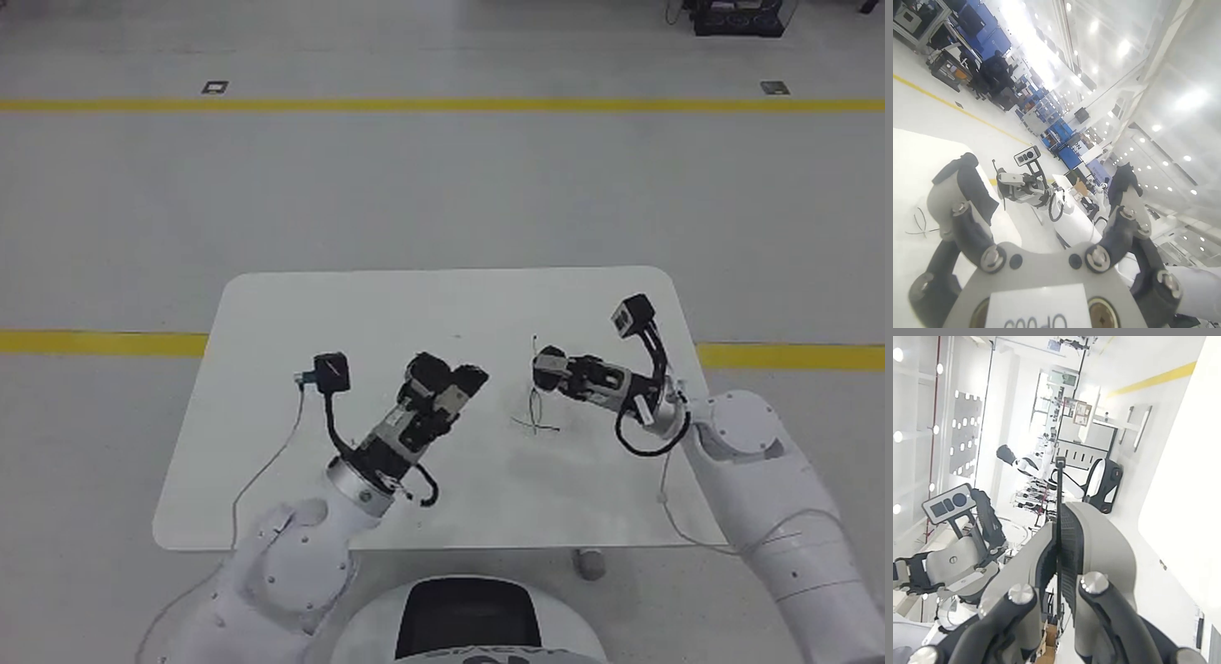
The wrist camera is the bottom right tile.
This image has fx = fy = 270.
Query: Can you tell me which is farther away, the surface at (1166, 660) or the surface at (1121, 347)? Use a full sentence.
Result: Comparing how far the surface at (1166, 660) and the surface at (1121, 347) are from the camera, the farther is the surface at (1121, 347).
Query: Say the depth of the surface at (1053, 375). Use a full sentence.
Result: As far as I can tell, the surface at (1053, 375) is 7.04 m from the camera.
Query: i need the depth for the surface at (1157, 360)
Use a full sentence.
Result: In this image, the depth of the surface at (1157, 360) is roughly 2.89 m.
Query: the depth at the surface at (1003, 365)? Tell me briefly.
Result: The depth of the surface at (1003, 365) is 7.26 m.
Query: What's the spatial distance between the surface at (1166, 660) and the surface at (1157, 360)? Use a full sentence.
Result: The surface at (1157, 360) lies at a distance from the surface at (1166, 660) of about 3.35 m.
